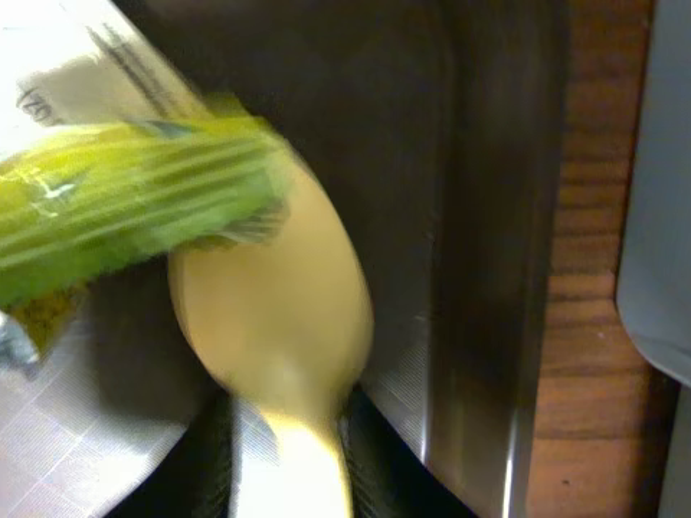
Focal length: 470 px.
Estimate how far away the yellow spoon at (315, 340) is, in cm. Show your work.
True size ≈ 3.1 cm
Edge pixels: (222, 383), (371, 315)
Size in pixels = sqrt((371 - 222)^2 + (383 - 315)^2) = 164 px
Depth = focal length * true size / size in pixels = 470 * 3.1 / 164 = 8.9 cm
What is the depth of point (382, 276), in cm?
9.4
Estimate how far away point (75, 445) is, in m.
0.09
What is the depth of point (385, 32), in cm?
8.5
